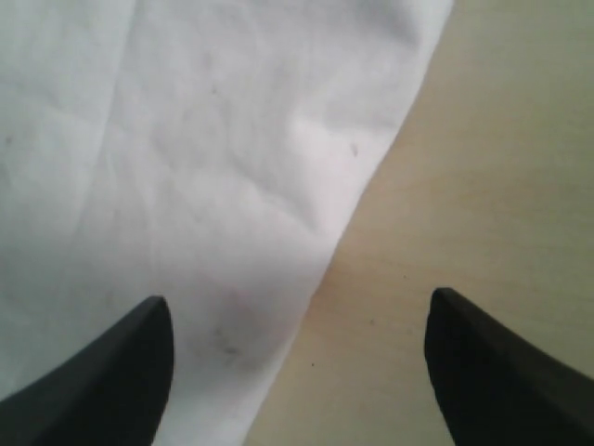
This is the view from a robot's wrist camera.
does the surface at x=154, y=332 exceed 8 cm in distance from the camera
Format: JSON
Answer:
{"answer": true}
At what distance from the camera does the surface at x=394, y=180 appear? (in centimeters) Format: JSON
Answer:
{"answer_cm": 15.1}
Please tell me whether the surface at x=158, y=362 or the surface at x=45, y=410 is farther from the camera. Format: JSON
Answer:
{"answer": "surface at x=158, y=362"}
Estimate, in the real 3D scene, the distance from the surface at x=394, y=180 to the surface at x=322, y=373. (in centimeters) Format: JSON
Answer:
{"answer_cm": 7.6}
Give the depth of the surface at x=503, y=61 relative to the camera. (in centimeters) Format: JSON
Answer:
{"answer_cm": 13.1}
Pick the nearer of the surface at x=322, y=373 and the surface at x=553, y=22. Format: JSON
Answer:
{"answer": "surface at x=553, y=22"}
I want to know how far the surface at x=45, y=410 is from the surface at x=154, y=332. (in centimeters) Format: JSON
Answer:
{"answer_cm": 3.7}
